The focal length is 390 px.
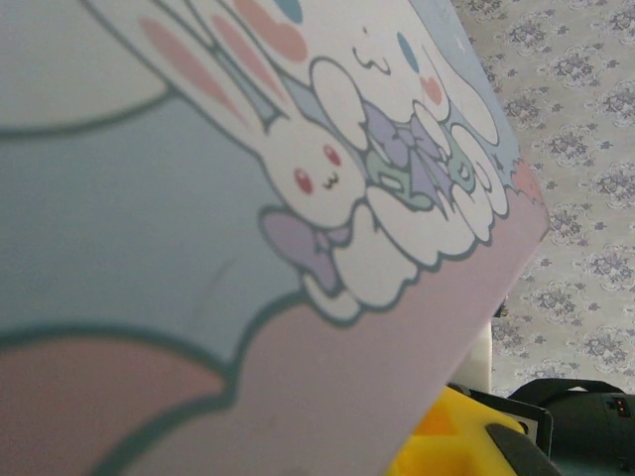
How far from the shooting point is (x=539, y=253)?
1.902ft

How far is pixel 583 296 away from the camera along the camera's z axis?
0.555 m

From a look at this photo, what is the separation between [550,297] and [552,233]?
3.76 inches

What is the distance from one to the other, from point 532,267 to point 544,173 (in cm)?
14.3

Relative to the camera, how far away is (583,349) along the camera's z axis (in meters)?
0.553

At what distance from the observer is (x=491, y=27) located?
0.613m

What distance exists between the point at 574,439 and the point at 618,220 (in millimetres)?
468

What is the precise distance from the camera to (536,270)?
0.580m

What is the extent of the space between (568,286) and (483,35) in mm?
412

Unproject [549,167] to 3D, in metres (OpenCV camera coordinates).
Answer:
(0.339, -0.107, 0.577)

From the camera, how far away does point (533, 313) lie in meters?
0.580

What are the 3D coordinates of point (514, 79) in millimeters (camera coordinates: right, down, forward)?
(298, -247, 599)

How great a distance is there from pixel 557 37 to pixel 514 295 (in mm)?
393

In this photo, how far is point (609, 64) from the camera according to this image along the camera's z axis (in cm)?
55.0

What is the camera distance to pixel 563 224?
0.568 m

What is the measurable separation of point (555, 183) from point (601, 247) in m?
0.110

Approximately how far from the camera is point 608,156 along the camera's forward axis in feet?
1.797

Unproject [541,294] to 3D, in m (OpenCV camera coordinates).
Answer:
(0.327, 0.083, 0.576)
